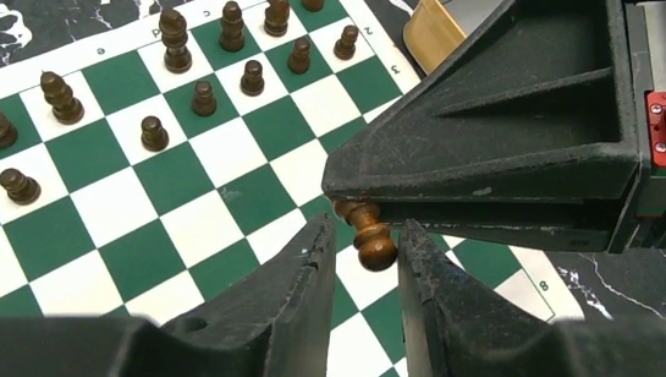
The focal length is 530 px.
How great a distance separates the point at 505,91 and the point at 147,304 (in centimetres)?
24.0

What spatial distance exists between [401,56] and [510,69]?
0.838ft

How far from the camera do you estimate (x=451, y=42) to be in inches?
13.65

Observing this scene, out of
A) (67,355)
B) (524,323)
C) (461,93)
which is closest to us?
(67,355)

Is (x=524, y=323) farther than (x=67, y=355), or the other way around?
(x=524, y=323)

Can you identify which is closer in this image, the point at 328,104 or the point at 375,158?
the point at 375,158

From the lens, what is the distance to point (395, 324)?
0.324 m

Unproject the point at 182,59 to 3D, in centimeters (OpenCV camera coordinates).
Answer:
(-9.7, -8.4, 34.7)

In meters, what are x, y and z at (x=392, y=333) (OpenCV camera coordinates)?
(0.037, 0.087, 0.322)

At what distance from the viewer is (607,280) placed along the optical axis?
1.181 feet

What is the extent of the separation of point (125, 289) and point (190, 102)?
12.2 centimetres

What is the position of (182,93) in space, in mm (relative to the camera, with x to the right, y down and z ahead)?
(-97, -62, 350)

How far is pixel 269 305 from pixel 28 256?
0.268 meters

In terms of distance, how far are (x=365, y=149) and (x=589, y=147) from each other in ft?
0.190

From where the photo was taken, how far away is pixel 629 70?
11.7 centimetres

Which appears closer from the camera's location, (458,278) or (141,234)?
(458,278)

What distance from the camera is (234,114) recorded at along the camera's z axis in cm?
35.1

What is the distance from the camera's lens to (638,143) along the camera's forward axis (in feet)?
0.356

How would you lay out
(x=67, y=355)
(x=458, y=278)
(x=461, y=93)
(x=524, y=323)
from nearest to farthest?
(x=67, y=355) < (x=524, y=323) < (x=458, y=278) < (x=461, y=93)

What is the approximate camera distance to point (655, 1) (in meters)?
0.122

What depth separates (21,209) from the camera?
1.018ft

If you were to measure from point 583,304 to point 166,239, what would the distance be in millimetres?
274

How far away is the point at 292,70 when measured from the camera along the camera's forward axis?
368 mm
